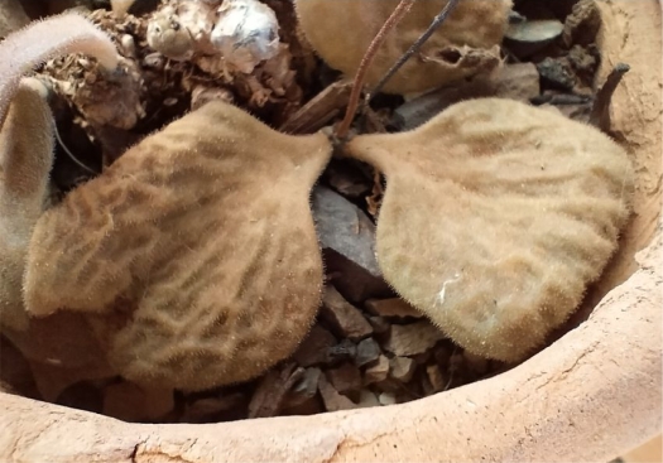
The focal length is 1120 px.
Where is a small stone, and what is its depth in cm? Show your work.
Location: (347, 246)
Opposite edges: (323, 187), (368, 297)
Size in pixels = sqrt((368 - 323)^2 + (297 - 187)^2) = 119 px
True size: about 1.5 cm
Distance from the camera = focal length * true size / size in pixels = 1120 * 1.5 / 119 = 14.1 cm
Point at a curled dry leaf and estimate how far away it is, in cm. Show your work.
Location: (191, 250)
Opposite edges: (37, 316), (330, 154)
Size in pixels = sqrt((330 - 37)^2 + (316 - 154)^2) = 335 px
True size: about 3.9 cm
Distance from the camera = focal length * true size / size in pixels = 1120 * 3.9 / 335 = 13.0 cm
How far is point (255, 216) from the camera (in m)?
0.135
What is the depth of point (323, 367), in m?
0.139
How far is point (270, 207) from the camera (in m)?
0.136
